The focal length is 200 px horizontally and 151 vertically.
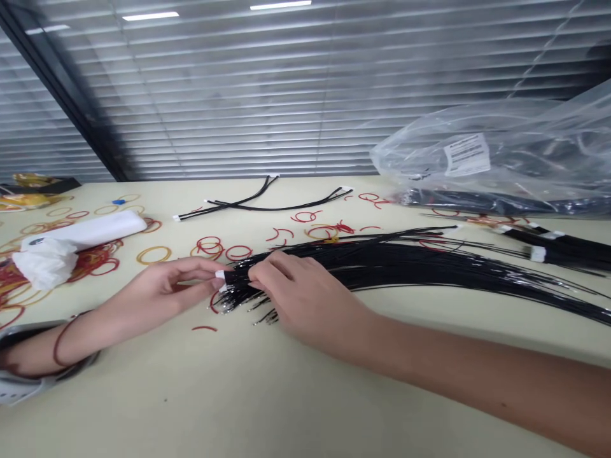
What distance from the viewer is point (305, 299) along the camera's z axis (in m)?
0.150

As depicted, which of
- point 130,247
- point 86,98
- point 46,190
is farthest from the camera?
point 46,190

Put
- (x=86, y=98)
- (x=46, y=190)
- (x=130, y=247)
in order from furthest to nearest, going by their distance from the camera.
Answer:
(x=46, y=190) → (x=86, y=98) → (x=130, y=247)

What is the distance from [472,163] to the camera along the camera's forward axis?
36.2 cm

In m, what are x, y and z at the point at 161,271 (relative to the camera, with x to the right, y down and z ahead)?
(-0.125, 0.050, 0.152)

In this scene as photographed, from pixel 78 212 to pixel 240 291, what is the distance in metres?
0.433

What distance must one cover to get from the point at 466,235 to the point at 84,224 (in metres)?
0.555

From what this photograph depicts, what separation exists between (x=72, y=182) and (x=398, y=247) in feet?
2.529

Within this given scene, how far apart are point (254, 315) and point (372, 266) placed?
0.151 m

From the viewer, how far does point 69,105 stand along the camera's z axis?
12.63 inches

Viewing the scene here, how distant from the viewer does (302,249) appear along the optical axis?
0.898 ft

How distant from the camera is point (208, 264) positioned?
0.185 meters

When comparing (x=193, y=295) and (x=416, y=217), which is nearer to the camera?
(x=193, y=295)

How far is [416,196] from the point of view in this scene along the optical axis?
38.9 centimetres

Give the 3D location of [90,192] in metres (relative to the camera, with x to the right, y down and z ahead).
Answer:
(-0.542, -0.122, 0.404)

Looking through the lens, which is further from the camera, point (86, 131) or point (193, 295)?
point (86, 131)

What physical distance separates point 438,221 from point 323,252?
207 mm

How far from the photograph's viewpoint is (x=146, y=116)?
383 millimetres

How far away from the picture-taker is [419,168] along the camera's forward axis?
16.63 inches

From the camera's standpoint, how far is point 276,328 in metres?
0.182

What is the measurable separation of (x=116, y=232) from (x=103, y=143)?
362mm

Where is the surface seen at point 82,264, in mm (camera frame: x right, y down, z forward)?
(-292, 62, 208)
